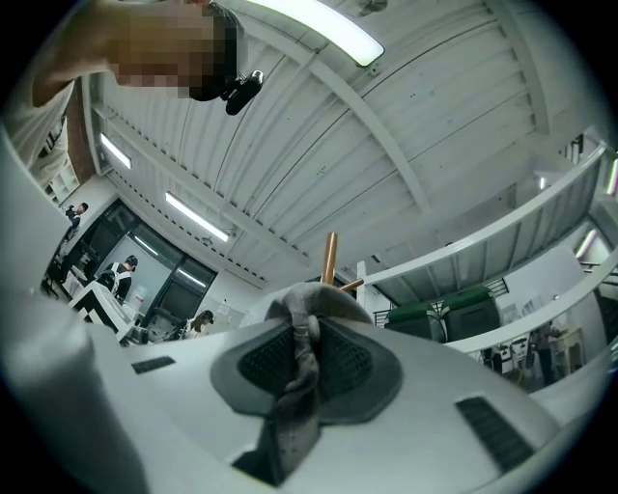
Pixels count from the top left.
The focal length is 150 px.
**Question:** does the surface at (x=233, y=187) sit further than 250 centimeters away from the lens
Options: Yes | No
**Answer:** No

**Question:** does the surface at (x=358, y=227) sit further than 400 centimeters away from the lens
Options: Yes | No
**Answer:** No

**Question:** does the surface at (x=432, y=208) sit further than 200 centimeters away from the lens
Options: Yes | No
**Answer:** No

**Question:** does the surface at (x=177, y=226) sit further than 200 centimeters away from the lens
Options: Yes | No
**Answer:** Yes

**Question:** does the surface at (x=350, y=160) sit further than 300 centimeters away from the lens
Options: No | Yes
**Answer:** No

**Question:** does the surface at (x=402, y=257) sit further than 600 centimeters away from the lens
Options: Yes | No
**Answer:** No

